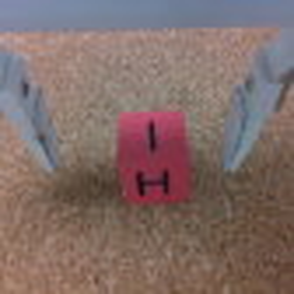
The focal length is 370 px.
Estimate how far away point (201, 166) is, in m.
0.215
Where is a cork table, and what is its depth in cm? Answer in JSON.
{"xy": [71, 246], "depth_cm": 18.6}
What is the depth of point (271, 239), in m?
0.182
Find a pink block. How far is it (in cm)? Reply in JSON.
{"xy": [155, 159], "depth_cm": 16.2}
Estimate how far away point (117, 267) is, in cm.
17.7
